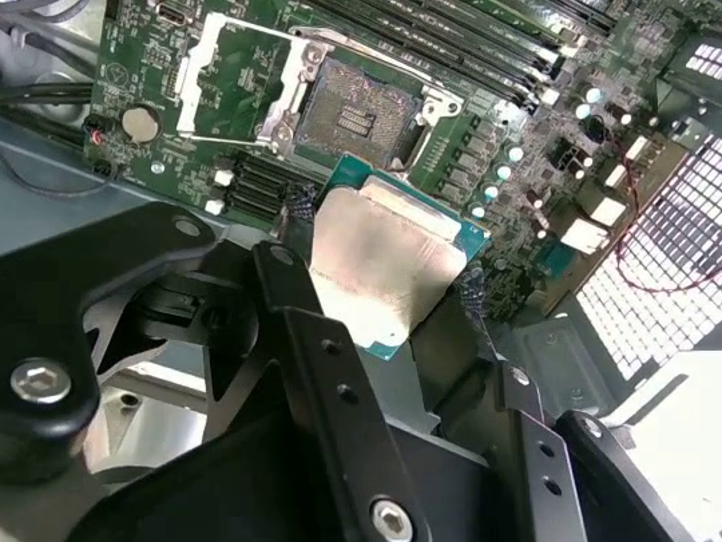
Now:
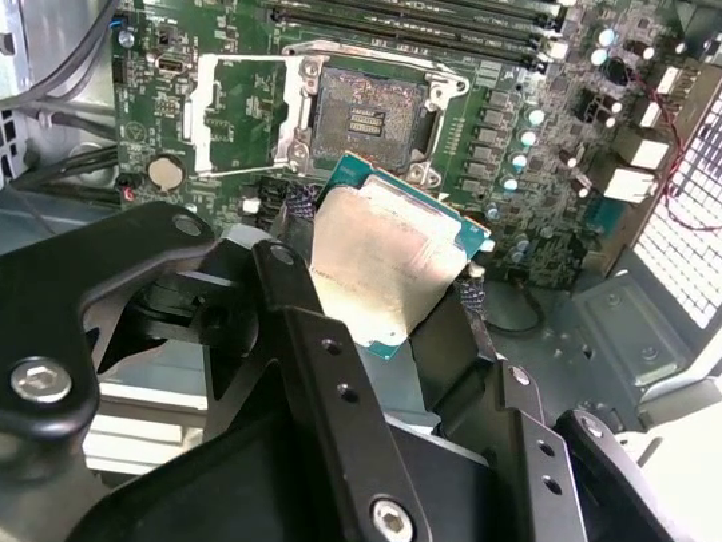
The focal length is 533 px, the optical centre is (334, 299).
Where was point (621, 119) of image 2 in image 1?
[588, 174]
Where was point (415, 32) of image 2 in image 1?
[422, 45]
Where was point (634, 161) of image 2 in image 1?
[593, 214]
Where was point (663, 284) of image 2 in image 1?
[598, 333]
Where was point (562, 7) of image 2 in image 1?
[560, 57]
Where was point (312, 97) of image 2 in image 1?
[308, 83]
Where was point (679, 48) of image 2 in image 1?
[652, 122]
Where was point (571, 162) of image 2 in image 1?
[537, 203]
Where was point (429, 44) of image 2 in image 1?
[433, 60]
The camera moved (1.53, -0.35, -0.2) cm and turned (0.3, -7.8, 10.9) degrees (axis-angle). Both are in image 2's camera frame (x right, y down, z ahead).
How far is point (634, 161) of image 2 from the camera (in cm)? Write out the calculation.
Match in image 1: (593, 214)
Lens distortion: small
Without the rotation = (593, 214) rotated by (-0.3, 7.8, -10.9) degrees = (666, 152)
Parallax in x = 666 - 634 = 32 px
Pixels from centre = 666 - 334 = 332 px
Depth = (focal length * move right - pixels from centre * move ahead) / parallax = (533 * 1.53 - 332 * (-0.2)) / 32 = (815.49 - (-66.4)) / 32 = 881.89 / 32 = 27.6 cm
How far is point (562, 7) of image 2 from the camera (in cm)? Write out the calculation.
Match in image 1: (560, 57)
Lens distortion: small
Without the rotation = (560, 57) rotated by (-0.3, 7.8, -10.9) degrees = (596, -3)
Parallax in x = 596 - 562 = 34 px
Pixels from centre = 596 - 334 = 262 px
Depth = (focal length * move right - pixels from centre * move ahead) / parallax = (533 * 1.53 - 262 * (-0.2)) / 34 = (815.49 - (-52.4)) / 34 = 867.89 / 34 = 25.5 cm
